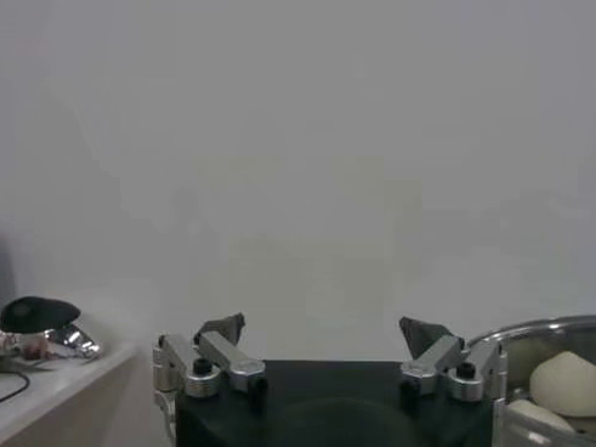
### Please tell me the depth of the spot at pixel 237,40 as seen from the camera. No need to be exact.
66 centimeters

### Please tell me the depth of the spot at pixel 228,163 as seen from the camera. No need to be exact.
68 centimeters

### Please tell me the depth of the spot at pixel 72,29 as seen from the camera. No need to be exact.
70 centimeters

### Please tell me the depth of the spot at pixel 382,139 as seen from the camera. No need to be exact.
65 centimeters

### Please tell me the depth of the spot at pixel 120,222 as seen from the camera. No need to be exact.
71 centimeters

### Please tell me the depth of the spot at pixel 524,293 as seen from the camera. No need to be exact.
63 centimeters

